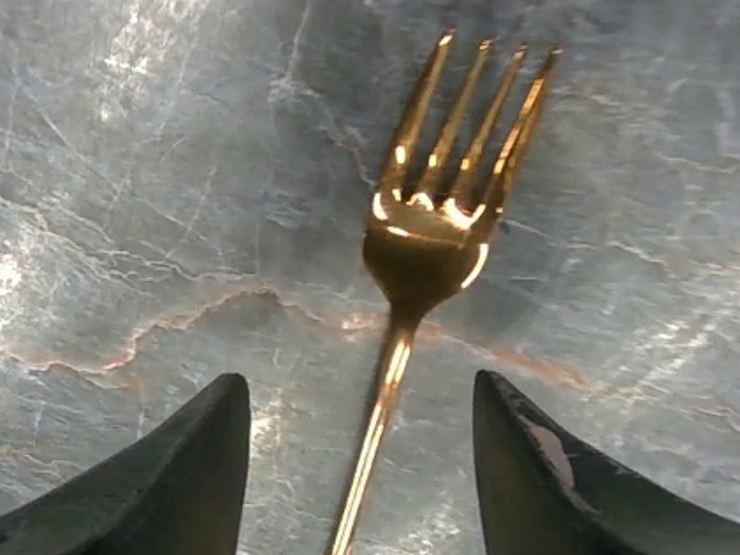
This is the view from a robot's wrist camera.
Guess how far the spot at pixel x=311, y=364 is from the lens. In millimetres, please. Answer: 163
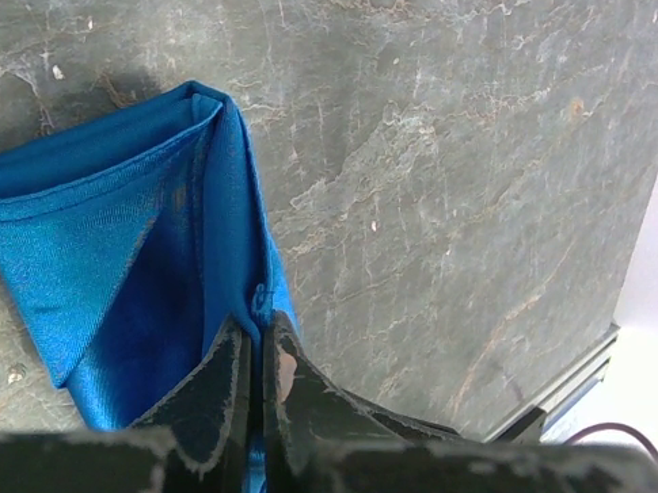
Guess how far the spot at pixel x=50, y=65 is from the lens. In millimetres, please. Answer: 145
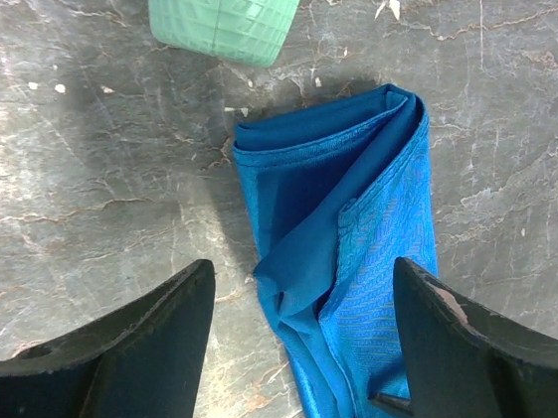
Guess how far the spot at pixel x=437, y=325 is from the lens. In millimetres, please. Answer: 95
